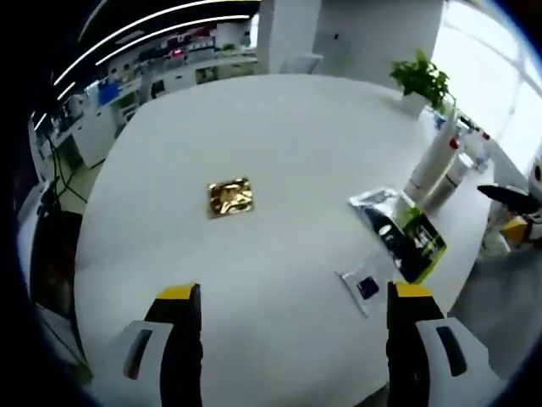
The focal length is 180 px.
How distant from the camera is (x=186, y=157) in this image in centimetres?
29.3

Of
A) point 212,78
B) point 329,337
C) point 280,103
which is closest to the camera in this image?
point 329,337

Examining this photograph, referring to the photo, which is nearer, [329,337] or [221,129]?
[329,337]

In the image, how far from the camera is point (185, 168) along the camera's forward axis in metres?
0.273

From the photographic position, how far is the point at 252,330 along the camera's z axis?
0.468 ft

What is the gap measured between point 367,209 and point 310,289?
14.2 cm

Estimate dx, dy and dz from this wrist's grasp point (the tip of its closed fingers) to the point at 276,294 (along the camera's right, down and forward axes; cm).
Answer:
(-1.0, 3.7, 4.4)

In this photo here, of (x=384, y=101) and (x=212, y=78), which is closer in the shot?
(x=384, y=101)

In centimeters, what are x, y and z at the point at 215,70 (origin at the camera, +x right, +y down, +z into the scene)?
(-166.5, -313.4, 293.3)

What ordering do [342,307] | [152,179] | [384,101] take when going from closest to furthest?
[342,307], [152,179], [384,101]

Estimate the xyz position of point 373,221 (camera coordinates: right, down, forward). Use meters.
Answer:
(0.119, 0.018, 0.230)

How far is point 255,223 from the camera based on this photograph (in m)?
0.218

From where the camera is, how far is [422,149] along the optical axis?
16.31 inches

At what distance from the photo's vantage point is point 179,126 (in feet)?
1.225

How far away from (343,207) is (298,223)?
7.1cm

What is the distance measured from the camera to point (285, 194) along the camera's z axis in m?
0.251

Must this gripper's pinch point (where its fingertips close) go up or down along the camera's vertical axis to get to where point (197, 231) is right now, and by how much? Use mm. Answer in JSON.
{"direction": "up", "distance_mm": 22}

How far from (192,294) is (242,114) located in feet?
1.483

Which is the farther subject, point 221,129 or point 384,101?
point 384,101

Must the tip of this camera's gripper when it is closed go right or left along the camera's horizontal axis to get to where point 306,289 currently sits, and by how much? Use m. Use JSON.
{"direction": "right", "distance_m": 0.022}

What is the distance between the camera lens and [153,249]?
0.179m

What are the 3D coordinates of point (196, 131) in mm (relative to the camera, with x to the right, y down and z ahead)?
(-217, -180, 353)

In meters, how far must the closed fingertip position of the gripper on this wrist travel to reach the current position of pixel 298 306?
0.062

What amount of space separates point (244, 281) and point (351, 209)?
17.1 centimetres

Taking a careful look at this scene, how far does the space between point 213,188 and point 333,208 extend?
0.572ft

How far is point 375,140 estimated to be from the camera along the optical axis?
390 millimetres

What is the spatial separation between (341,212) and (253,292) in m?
0.153
